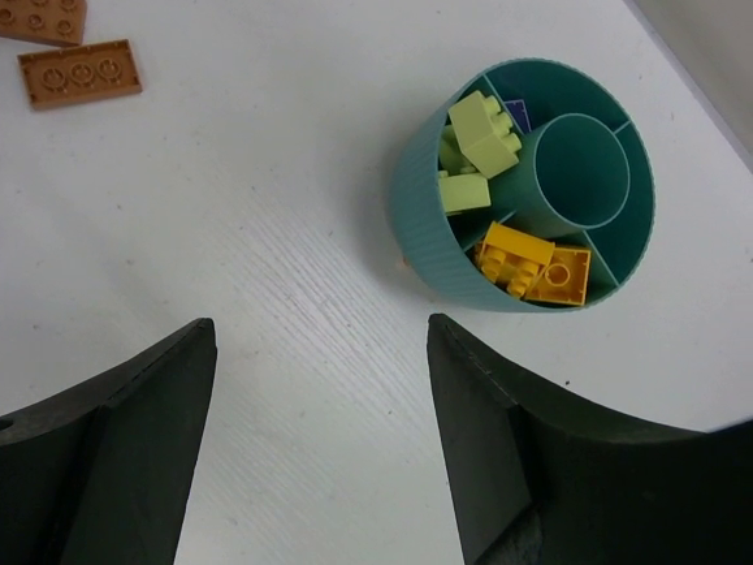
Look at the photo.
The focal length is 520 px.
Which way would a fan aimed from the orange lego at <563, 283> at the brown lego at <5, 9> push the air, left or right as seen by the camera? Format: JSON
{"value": "left"}

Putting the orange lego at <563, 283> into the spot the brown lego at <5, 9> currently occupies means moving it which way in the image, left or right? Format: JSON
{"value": "left"}

